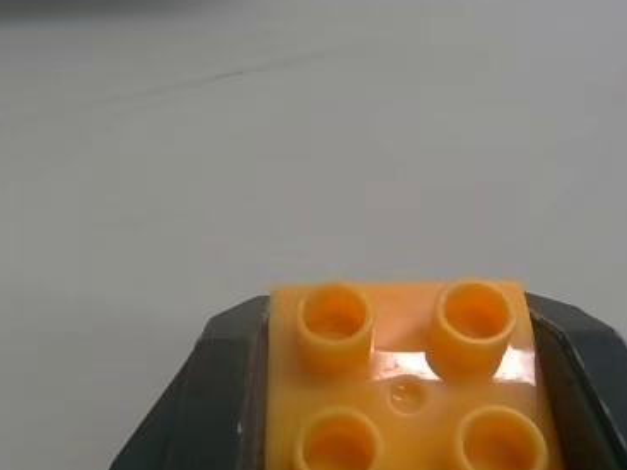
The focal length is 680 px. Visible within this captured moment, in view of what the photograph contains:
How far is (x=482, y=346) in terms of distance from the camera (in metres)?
0.07

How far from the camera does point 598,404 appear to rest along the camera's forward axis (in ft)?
0.21

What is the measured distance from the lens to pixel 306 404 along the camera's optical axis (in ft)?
0.25

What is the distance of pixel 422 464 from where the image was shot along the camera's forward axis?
0.07 m

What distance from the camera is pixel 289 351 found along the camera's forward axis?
0.269 ft

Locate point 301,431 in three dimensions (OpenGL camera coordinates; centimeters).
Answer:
(-0.1, -2.0, -6.9)

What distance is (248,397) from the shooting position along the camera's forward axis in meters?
0.07

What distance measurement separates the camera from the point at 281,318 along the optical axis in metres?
0.09

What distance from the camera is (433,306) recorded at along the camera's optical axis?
84mm

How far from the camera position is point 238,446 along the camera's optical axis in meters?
0.06
